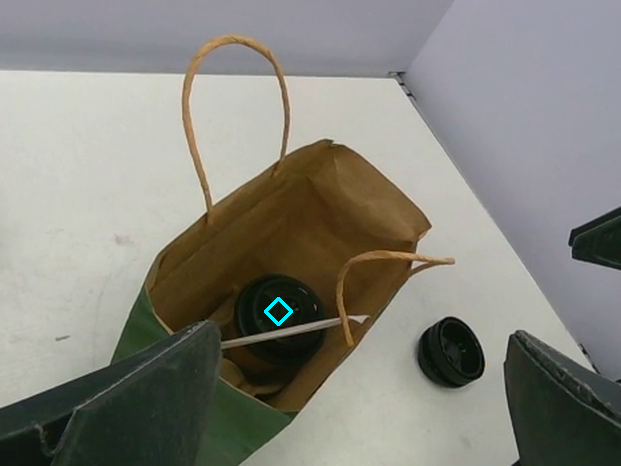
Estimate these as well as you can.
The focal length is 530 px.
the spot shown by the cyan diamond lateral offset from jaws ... Left by 0.09 meters.
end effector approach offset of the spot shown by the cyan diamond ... 0.20 meters.
